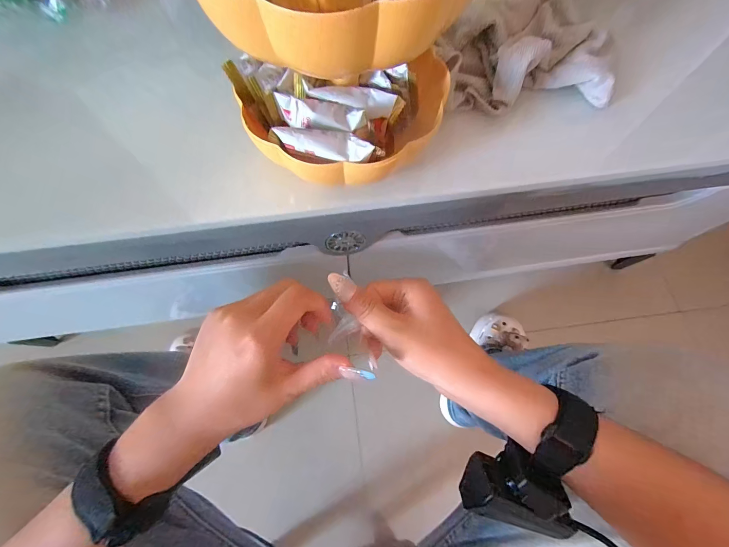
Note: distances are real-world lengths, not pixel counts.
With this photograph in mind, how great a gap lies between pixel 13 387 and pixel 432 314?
32.7 cm

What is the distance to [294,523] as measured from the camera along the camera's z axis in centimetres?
62.3

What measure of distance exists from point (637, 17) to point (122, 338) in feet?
4.501

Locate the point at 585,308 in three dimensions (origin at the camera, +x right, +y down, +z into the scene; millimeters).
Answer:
(572, 91, 836)

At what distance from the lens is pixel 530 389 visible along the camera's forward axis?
0.681 ft

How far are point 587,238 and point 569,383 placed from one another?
0.481 m

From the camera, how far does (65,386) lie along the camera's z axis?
0.910ft

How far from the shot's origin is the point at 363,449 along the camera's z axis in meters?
0.676

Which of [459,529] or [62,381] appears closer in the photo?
[62,381]

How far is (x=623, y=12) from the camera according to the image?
664mm

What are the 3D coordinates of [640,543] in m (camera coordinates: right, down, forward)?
(0.181, 0.177, 0.211)

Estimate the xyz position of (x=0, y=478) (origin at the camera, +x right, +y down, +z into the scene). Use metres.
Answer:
(-0.266, 0.150, 0.236)

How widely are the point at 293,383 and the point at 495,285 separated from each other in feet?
2.595

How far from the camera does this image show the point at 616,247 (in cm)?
65.2

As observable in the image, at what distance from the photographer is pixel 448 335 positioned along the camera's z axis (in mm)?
213

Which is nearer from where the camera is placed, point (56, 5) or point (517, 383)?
point (517, 383)

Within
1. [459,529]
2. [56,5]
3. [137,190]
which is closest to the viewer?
[459,529]

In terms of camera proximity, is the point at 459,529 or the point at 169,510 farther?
the point at 459,529

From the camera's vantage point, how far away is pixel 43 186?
995mm

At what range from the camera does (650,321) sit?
0.814m

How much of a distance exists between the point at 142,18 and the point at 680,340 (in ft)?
4.006

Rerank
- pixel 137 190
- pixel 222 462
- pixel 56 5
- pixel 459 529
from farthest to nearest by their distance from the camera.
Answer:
pixel 137 190
pixel 222 462
pixel 56 5
pixel 459 529

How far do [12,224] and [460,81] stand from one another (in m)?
1.339
